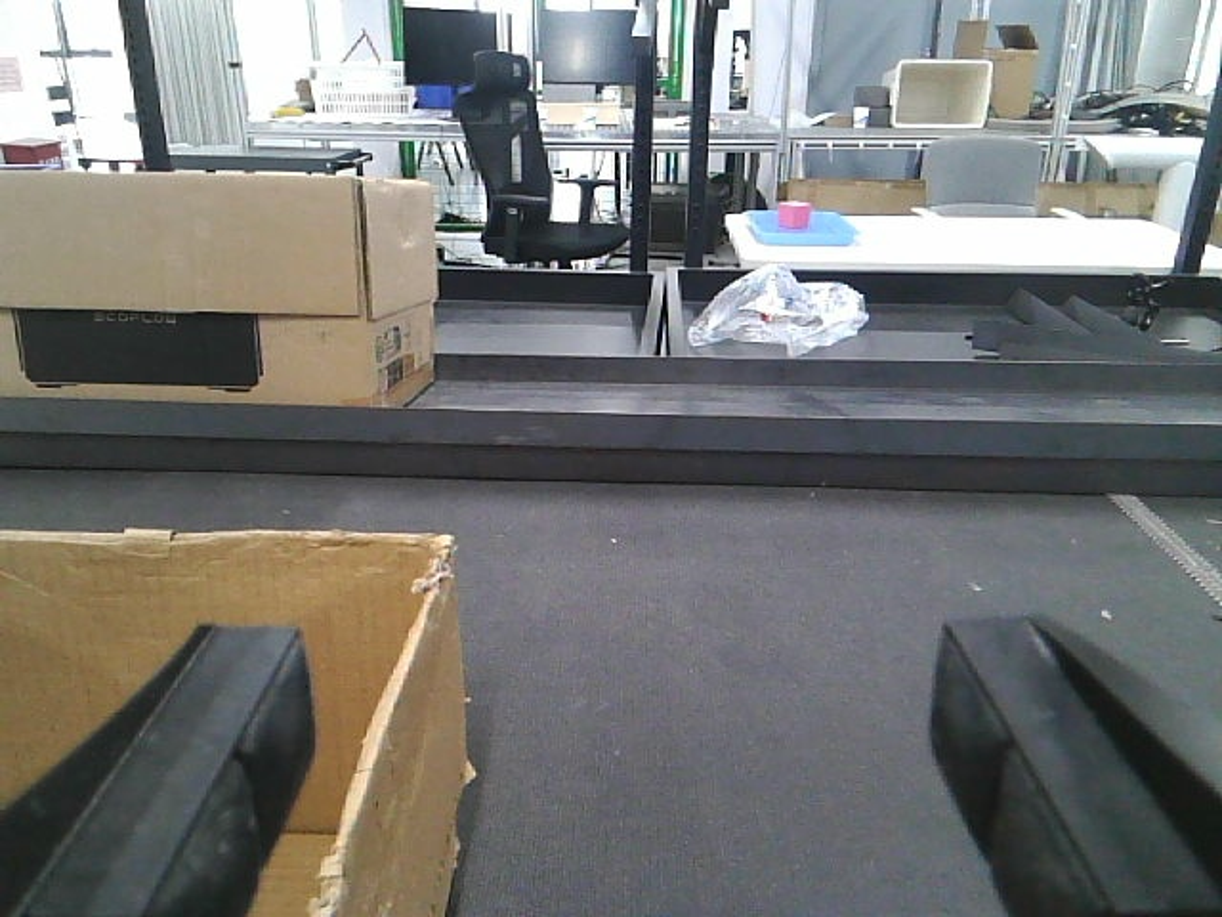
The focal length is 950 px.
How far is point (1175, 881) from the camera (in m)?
0.071
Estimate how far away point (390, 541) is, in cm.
46.8
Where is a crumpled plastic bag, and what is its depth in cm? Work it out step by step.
Location: (774, 308)
Edges: (707, 303), (867, 319)
Apparent size = √((867 − 707)² + (319 − 303)²) = 161 px
Real size ≈ 27.2 cm
Depth = focal length × real size ÷ apparent size = 950 × 27.2 ÷ 161 = 160.5 cm
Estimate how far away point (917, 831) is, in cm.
54.3
